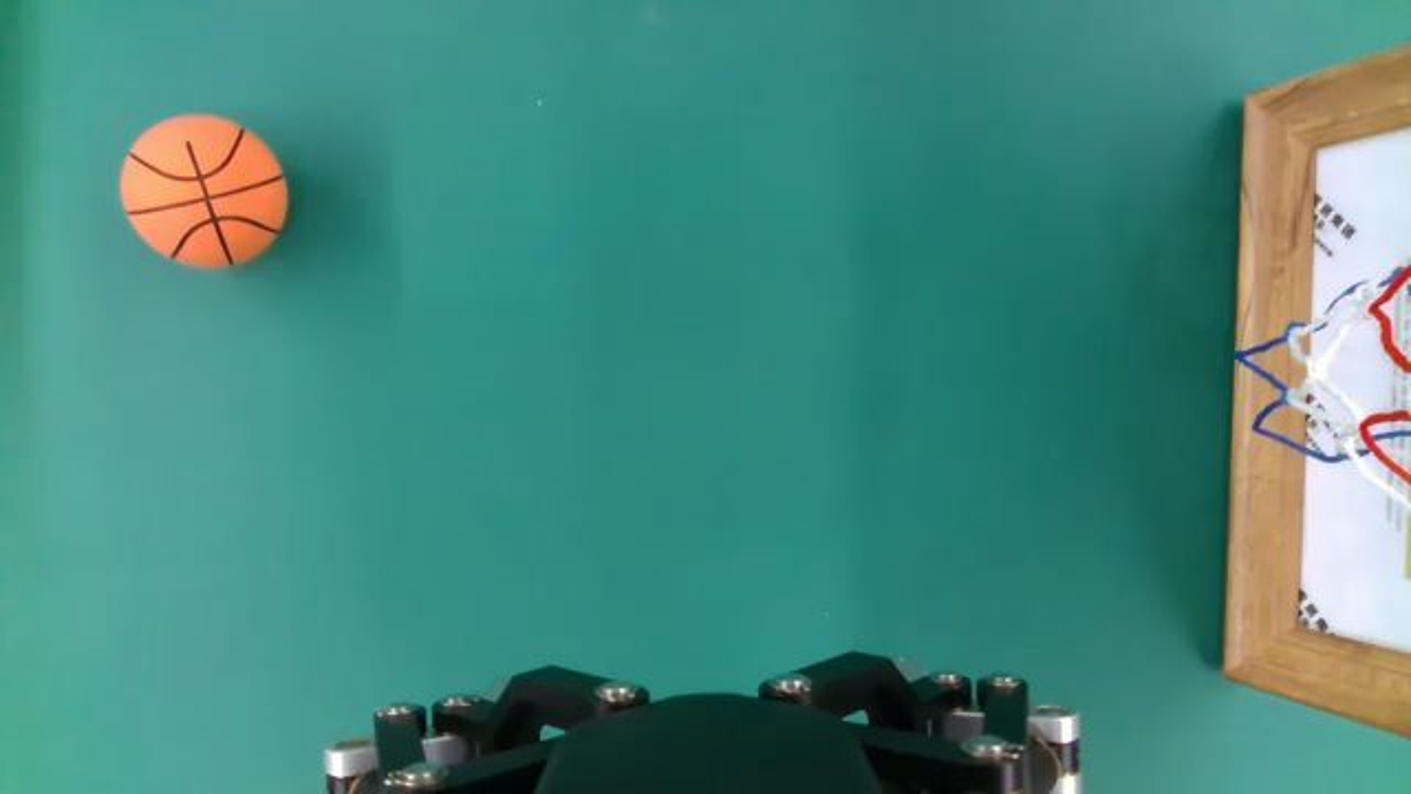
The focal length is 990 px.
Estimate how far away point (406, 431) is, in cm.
44.3
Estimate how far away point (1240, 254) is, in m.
0.444
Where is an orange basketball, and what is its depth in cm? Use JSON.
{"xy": [203, 175], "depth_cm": 38.6}
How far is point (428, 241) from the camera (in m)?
0.442
